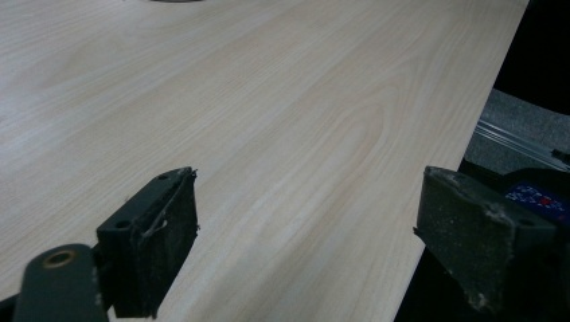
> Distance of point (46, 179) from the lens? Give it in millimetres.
148
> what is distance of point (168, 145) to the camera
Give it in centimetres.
17
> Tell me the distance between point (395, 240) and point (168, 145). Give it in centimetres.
13
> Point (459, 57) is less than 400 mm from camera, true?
Yep
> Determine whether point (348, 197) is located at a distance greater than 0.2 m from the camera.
Nope
